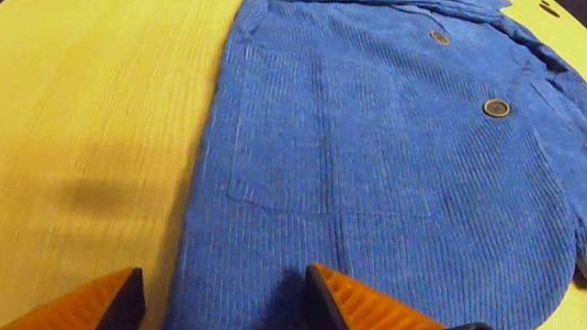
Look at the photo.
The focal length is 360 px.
### So is the point at [193, 283] further from the camera than 4 in, would you say?
Yes

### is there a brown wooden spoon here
No

### Give me the range from the camera to the wooden table located at [37, 112].
Close to 8.5 in.

### Tell me if the point at [53, 84] is farther away than the point at [347, 249].
Yes

